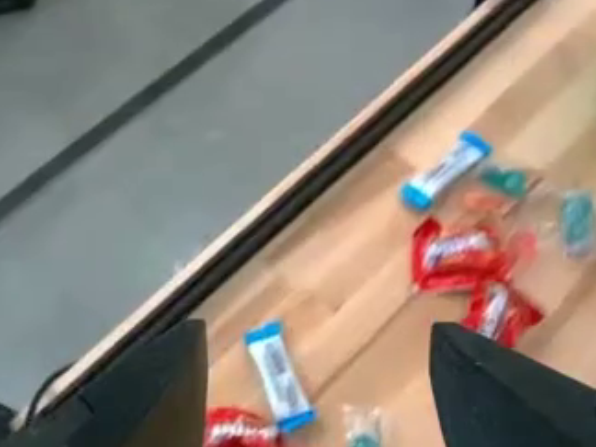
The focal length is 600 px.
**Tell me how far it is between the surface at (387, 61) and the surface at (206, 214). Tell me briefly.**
They're about 0.71m apart.

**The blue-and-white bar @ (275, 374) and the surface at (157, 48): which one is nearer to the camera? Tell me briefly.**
the blue-and-white bar @ (275, 374)

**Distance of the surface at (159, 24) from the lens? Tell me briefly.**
Looks like 2.06m.

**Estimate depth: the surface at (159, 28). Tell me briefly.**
Roughly 2.05m.

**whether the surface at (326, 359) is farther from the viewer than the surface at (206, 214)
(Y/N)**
N.

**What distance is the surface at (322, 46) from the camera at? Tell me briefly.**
That's 1.88m.

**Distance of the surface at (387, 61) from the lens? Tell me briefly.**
The surface at (387, 61) sits about 1.80m away.

